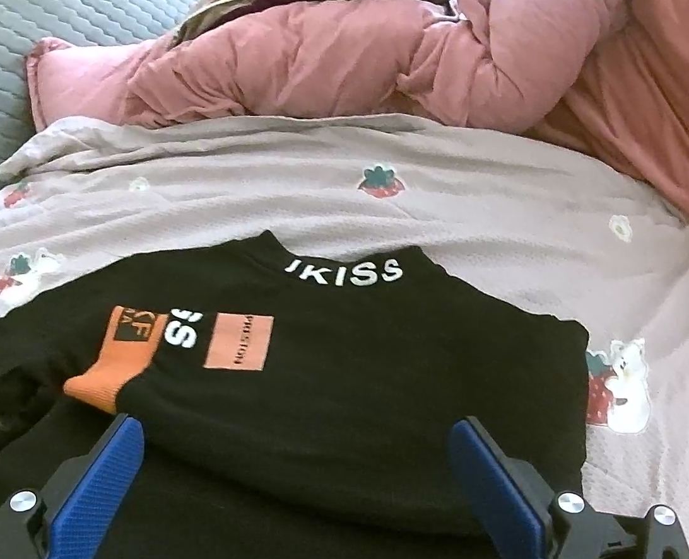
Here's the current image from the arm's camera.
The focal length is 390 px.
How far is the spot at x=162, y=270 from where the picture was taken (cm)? 30.4
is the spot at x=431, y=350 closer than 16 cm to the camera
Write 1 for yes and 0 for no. 0
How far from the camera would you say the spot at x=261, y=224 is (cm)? 36.5
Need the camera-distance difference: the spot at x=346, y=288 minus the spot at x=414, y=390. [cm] 6.9
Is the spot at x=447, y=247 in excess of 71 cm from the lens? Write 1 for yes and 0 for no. 0
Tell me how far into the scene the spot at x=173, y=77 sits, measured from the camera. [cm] 47.2
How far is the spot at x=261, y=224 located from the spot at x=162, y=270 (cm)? 10.6
